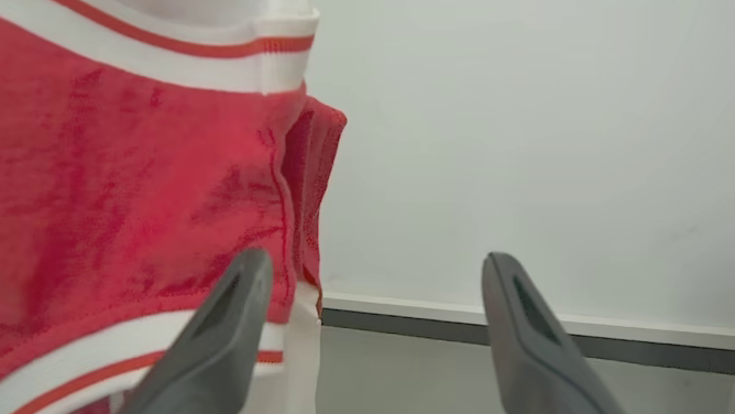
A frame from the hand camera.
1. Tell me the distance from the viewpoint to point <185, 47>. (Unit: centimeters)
14.9
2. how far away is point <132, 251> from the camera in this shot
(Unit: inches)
5.9
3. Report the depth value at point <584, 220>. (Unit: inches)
26.3
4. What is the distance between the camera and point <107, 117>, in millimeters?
151
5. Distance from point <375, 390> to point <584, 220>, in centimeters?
38.5
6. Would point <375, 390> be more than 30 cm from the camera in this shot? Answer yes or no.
Yes
